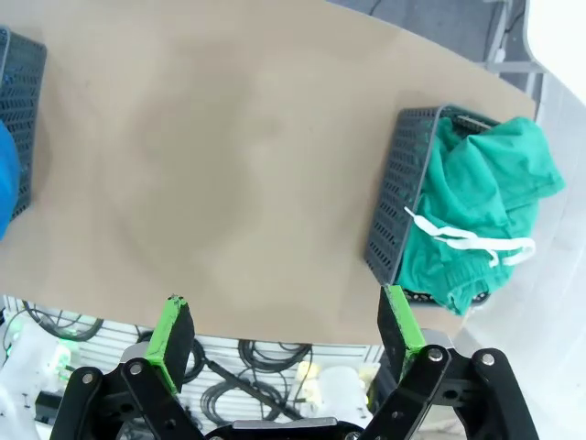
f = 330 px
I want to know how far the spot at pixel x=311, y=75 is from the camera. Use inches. approximately 18.1 in
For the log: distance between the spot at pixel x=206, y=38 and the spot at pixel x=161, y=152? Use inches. approximately 7.1 in
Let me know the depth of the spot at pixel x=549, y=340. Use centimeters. approximately 122.2 cm
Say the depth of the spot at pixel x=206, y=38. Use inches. approximately 16.3 in
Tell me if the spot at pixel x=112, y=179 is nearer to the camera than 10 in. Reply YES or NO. NO
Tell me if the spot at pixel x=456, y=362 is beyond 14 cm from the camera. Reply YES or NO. NO
